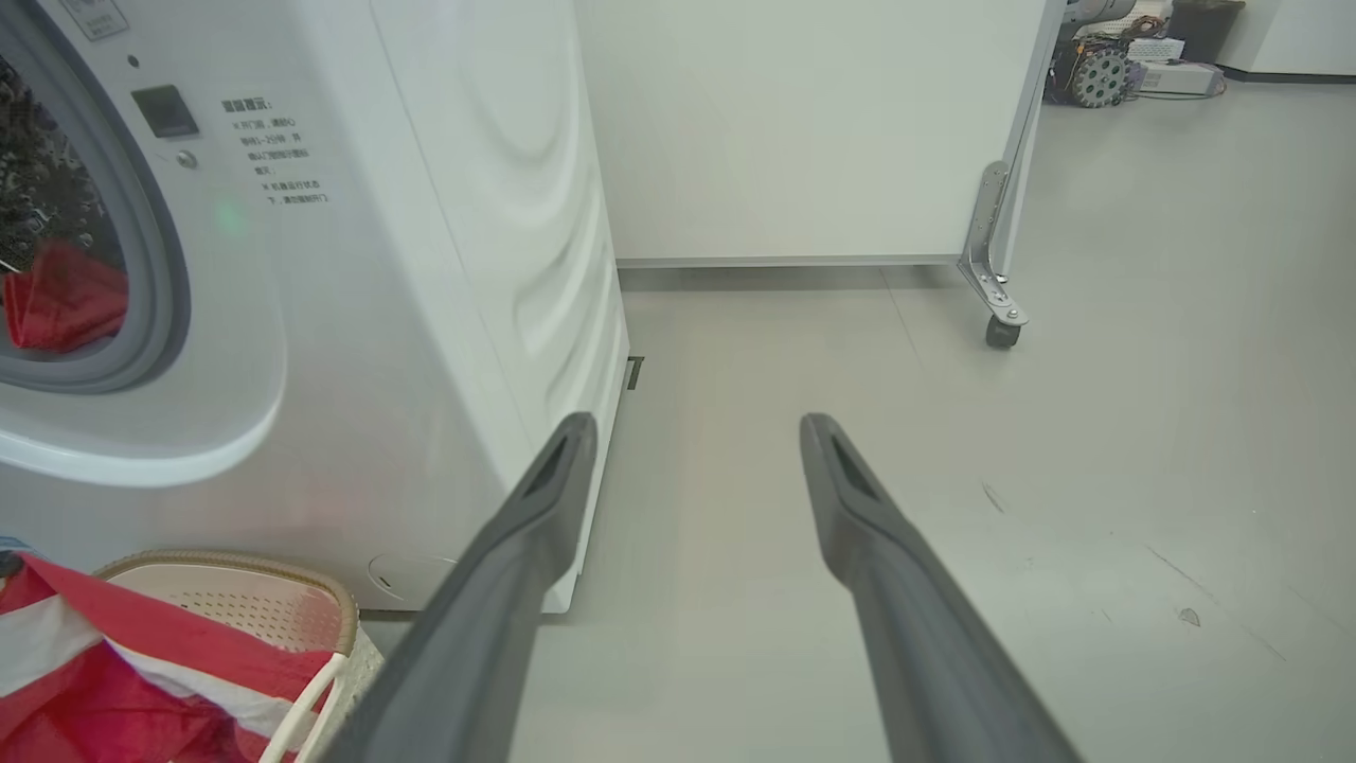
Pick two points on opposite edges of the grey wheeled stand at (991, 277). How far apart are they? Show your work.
Physical span ≈ 26.6 cm
Opposite edges: (980, 188), (1000, 348)
Apparent span = √((1000 − 980)² + (348 − 188)²) = 161 px
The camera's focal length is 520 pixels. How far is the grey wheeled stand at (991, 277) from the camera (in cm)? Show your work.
Depth = focal length × physical span / apparent span = 520 × 26.6 / 161 = 85.9 cm
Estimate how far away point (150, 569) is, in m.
0.45
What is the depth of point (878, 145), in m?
0.79
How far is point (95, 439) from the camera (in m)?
0.39
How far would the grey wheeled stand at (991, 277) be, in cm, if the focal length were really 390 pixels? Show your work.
Depth = focal length × physical span / apparent span = 390 × 26.6 / 161 = 64.4 cm
